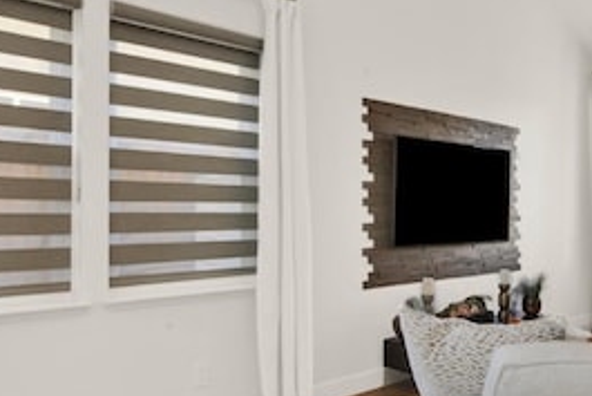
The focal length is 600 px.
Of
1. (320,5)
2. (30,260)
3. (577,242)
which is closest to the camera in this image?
(30,260)

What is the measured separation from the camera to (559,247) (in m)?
5.18

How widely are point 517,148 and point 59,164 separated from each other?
3.41 m

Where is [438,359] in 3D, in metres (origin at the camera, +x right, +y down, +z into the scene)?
(0.38, 0.42, 1.52)

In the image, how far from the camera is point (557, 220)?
518 cm

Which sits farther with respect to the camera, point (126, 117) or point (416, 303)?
point (416, 303)

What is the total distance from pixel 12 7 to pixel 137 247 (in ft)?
3.73

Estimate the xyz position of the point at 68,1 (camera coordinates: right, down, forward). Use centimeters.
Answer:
(-93, -85, 300)

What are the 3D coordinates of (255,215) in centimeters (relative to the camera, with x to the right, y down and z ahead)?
(-18, 11, 350)

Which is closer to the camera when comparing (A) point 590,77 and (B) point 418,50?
(B) point 418,50

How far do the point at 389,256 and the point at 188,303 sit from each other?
1.36 meters

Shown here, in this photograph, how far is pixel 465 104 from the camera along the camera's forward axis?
14.6ft

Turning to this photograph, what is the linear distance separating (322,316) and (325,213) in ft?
2.03

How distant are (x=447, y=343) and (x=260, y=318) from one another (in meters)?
1.89

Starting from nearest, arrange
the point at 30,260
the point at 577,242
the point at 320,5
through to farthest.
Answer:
the point at 30,260 < the point at 320,5 < the point at 577,242

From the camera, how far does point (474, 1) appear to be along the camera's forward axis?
456 cm

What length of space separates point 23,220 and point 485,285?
3120 mm

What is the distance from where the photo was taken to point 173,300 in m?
3.20

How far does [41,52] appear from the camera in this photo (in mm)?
2975

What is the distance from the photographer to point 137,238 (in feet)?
10.5

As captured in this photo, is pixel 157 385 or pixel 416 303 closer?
pixel 157 385

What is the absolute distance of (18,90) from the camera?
292 centimetres

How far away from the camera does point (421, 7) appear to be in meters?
4.18
